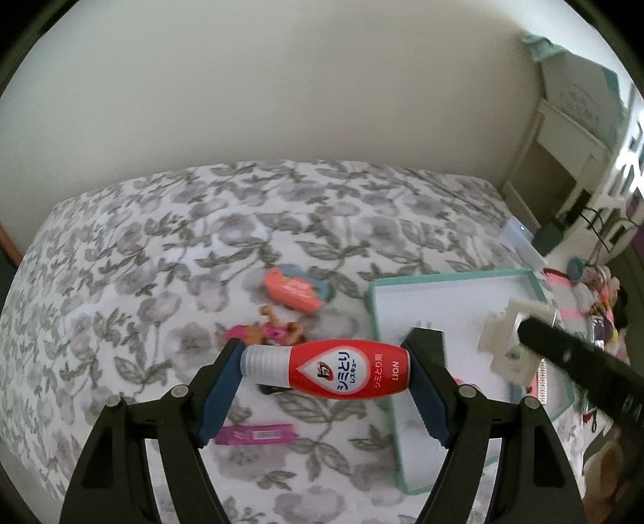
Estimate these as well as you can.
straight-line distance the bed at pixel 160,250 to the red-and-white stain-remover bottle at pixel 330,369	33.8 centimeters.
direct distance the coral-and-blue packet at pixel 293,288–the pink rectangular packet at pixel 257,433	15.6 centimeters.
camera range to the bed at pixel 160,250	31.5 centimeters.
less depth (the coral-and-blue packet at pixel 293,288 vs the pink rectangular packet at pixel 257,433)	The pink rectangular packet.
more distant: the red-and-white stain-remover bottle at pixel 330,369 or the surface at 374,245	The surface at 374,245.
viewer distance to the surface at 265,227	33.5 centimeters.
